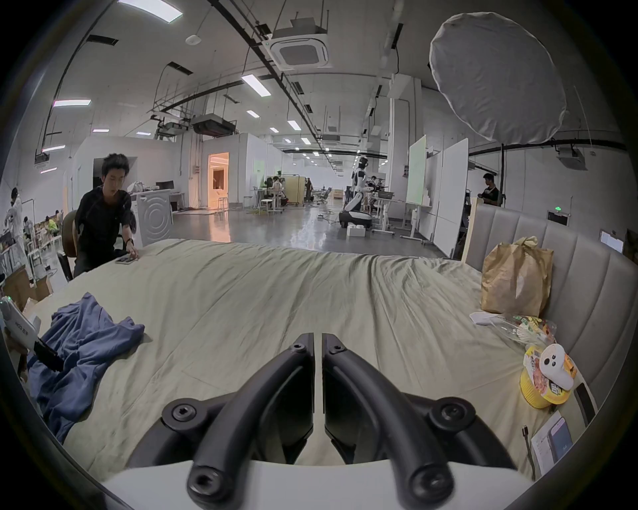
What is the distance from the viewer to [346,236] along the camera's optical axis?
11.298ft

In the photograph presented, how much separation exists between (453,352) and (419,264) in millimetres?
574

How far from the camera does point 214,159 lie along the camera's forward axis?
6.095m

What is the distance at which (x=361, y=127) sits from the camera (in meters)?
6.154

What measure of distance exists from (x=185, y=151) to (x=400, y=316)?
8197 millimetres

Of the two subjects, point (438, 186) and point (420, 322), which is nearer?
point (420, 322)

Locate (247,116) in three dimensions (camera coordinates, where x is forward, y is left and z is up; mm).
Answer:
(5843, 2862, 5530)

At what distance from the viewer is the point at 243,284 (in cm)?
58.4

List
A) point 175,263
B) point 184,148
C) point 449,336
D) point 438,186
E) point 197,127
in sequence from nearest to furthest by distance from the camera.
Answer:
point 449,336 < point 175,263 < point 438,186 < point 197,127 < point 184,148

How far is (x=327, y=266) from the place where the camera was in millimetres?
776

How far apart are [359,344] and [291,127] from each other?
26.721ft

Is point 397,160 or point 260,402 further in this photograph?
point 397,160

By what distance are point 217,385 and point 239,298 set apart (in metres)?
0.290

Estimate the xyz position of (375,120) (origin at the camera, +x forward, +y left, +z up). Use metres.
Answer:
(5.549, -2.051, 4.930)

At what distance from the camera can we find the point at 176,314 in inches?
15.28

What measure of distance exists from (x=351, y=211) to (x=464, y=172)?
7.877ft

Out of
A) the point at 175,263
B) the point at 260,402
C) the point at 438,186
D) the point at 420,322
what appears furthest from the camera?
the point at 438,186

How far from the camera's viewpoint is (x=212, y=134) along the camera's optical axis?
5.353m

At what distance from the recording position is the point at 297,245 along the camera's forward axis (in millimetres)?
2873

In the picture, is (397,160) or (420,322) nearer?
(420,322)

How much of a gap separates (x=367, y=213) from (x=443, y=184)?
5.703 feet

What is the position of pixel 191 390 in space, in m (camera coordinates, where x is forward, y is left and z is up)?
(0.214, 0.216, -0.229)

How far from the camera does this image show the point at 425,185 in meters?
3.421
